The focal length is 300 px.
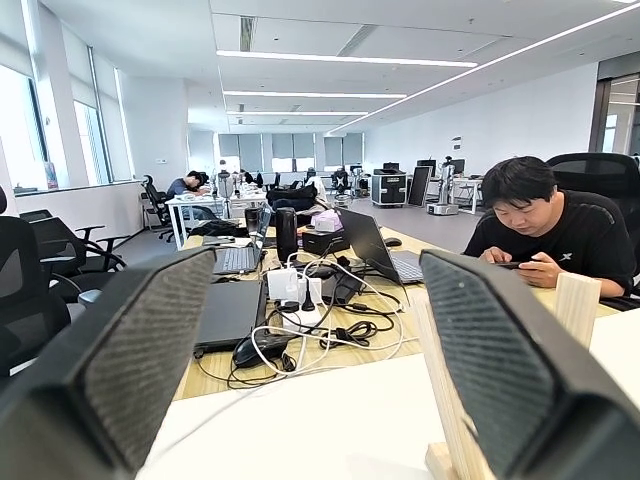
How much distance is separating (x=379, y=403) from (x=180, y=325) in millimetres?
466

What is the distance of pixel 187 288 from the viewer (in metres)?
0.081

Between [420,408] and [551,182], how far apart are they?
0.765m

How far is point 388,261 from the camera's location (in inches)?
36.85

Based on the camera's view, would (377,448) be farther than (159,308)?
Yes

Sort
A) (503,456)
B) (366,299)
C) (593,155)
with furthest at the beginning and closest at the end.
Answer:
(593,155)
(366,299)
(503,456)

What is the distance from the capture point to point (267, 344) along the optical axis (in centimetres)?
59.0

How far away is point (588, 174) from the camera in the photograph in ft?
3.537

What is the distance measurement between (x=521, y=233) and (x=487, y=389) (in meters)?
1.084

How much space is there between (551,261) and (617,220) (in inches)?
8.85

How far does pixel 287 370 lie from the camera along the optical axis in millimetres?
551

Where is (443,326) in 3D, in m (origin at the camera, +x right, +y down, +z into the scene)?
(0.035, 0.022, 0.083)

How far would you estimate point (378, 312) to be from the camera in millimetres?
766

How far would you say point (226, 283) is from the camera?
95.1 cm

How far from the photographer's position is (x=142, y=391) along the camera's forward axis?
0.209 ft

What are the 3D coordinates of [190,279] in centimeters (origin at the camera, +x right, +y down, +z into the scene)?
(-3.5, 0.9, 8.2)

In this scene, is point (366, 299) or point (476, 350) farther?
point (366, 299)

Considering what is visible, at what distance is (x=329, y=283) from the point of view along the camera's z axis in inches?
36.18

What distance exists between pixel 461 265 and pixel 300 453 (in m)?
0.412

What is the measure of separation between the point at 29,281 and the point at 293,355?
3.839ft

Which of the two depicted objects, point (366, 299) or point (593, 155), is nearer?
point (366, 299)

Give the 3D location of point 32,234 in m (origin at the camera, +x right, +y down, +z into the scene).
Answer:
(-1.075, -0.049, 1.137)

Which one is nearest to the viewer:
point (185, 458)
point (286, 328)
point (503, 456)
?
point (503, 456)
